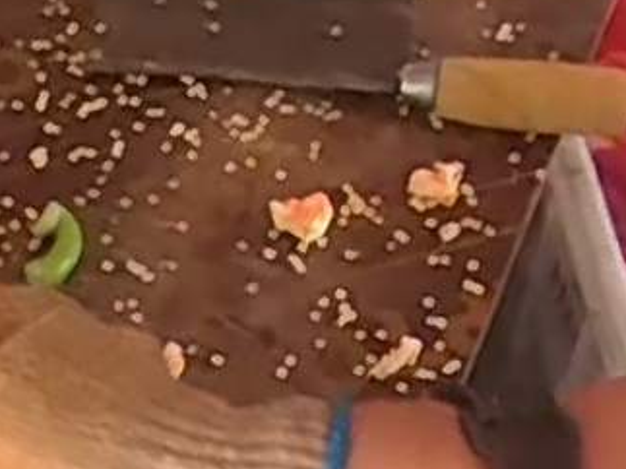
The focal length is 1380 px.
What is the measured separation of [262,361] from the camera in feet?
1.772

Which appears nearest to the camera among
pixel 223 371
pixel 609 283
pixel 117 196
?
pixel 223 371

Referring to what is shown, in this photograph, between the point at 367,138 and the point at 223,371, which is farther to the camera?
the point at 367,138

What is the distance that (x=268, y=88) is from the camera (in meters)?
0.632

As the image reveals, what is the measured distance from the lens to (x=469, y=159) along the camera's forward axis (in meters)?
0.622

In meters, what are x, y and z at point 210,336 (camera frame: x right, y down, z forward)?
(-0.041, 0.040, 0.546)

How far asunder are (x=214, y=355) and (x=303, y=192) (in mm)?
93

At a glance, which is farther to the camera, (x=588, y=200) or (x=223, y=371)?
(x=588, y=200)

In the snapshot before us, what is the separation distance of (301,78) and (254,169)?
5.5cm

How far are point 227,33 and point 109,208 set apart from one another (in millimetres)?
114

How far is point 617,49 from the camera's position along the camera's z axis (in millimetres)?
856

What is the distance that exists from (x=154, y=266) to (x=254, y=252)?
0.142 feet

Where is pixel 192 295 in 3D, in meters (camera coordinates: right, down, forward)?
(-0.049, 0.025, 0.562)

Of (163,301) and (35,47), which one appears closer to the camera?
(163,301)

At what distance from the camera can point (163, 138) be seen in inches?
24.19

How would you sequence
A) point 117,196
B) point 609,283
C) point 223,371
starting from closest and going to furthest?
point 223,371
point 117,196
point 609,283

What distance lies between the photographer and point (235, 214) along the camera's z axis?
59.3cm

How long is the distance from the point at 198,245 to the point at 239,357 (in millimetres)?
63

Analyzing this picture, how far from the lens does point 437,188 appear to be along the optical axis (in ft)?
1.989

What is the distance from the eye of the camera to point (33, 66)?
634 mm

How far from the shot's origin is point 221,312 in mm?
555

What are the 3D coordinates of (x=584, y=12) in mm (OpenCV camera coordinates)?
(135, -111, 710)

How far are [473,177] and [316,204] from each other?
0.076 meters
